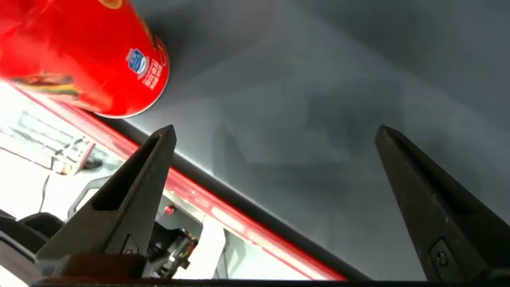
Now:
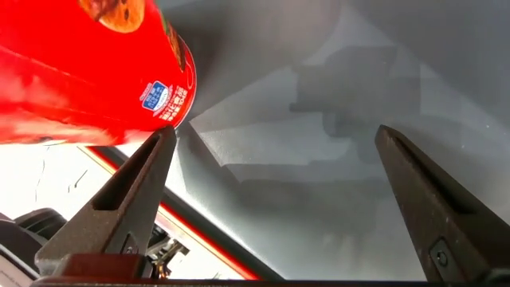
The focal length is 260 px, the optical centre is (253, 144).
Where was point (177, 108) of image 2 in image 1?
[155, 79]
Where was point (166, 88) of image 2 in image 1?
[144, 57]
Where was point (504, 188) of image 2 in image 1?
[407, 116]
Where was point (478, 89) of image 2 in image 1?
[378, 46]
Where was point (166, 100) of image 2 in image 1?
[145, 67]
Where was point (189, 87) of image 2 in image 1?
[163, 64]
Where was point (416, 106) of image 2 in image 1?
[334, 62]
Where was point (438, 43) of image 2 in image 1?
[345, 16]
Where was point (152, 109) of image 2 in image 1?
[136, 72]
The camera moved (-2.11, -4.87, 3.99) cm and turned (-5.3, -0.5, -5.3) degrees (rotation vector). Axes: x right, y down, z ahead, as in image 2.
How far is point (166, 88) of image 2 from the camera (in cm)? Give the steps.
Same point in image 1: (144, 57)
Lens distortion: small
Corrected for the turn = (144, 57) rotated by (5.3, 0.5, 5.3) degrees = (152, 20)
Parallax in y = 20 - 88 = -68 px
Pixels from centre = 20 - 144 = -124 px
Depth = (focal length * move down - pixels from centre * move ahead) / parallax = (260 * (-4.87) - (-124) * 3.99) / (-68) = (-1266.2 - (-494.76)) / (-68) = -771.44 / (-68) = 11.3 cm
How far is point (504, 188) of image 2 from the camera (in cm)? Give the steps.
Same point in image 1: (407, 116)
Lens distortion: small
Corrected for the turn = (407, 116) rotated by (5.3, 0.5, 5.3) degrees = (415, 106)
Parallax in x = 415 - 504 = -89 px
Pixels from centre = 415 - 253 = 162 px
Depth = (focal length * move right - pixels from centre * move ahead) / parallax = (260 * (-2.11) - 162 * 3.99) / (-89) = (-548.6 - 646.38) / (-89) = -1194.98 / (-89) = 13.4 cm
